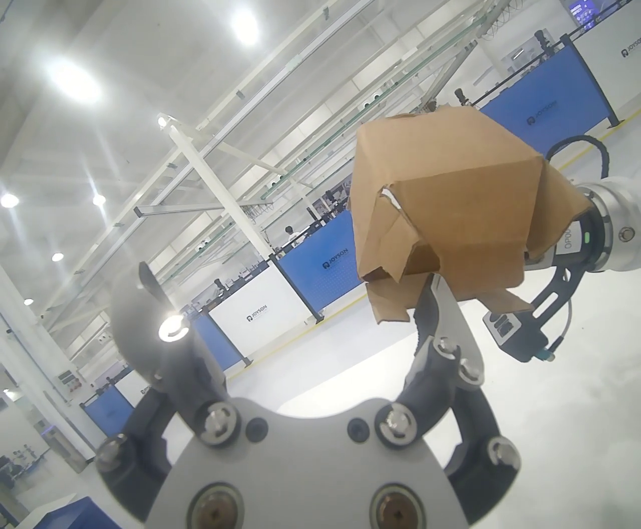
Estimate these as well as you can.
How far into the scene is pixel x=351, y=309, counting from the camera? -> 318 centimetres
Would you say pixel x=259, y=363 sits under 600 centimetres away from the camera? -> yes
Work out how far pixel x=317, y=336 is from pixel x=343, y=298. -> 75 centimetres
